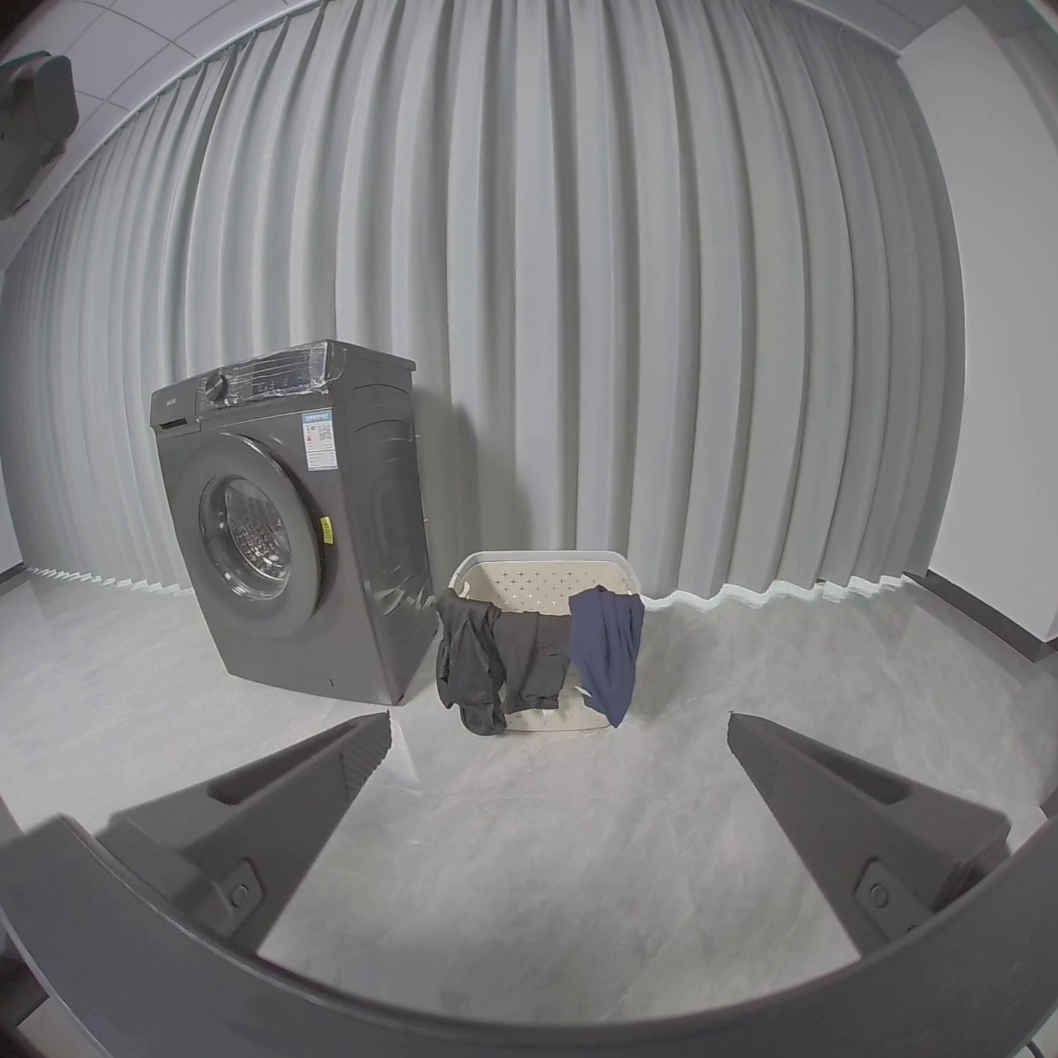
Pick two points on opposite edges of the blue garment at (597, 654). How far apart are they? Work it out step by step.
True size ≈ 12.1 cm
Endpoints: (569, 651), (636, 660)
Apparent size = √((636 − 569)² + (660 − 651)²) = 68 px
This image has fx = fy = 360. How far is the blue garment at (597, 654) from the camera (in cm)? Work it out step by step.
Depth = focal length × true size / apparent size = 360 × 12.1 / 68 = 64.1 cm
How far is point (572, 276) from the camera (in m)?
0.975
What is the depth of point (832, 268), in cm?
90.0
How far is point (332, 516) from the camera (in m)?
0.653
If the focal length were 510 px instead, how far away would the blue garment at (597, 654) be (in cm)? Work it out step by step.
Depth = focal length × true size / apparent size = 510 × 12.1 / 68 = 90.8 cm
